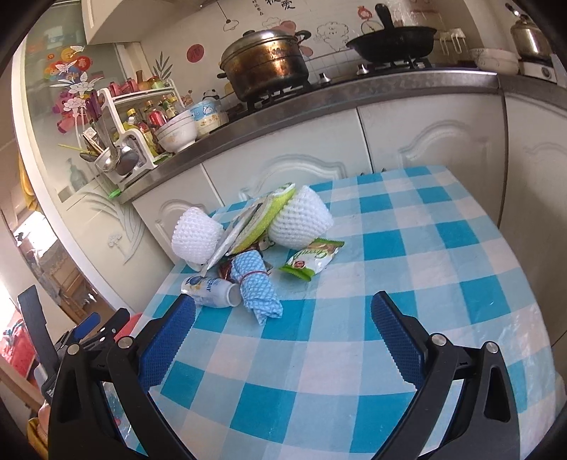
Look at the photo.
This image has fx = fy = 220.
1. What's the distance to pixel [288, 61] from the camera position?
49.0cm
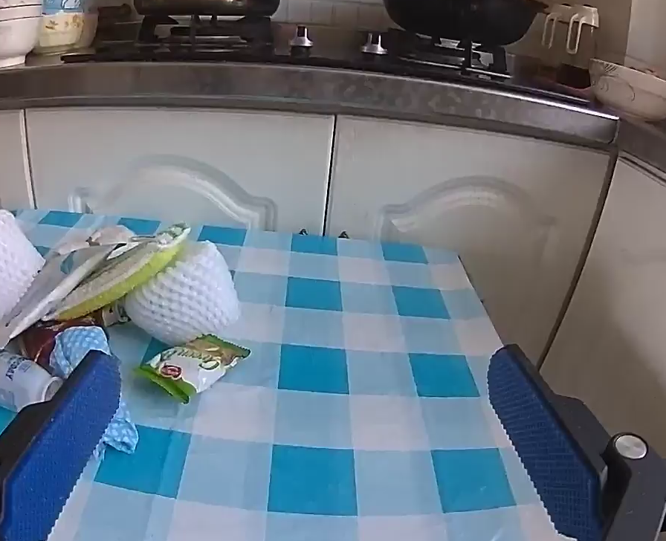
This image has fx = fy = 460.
2. What's the distance to pixel [122, 181] from the camera position?
54.1cm
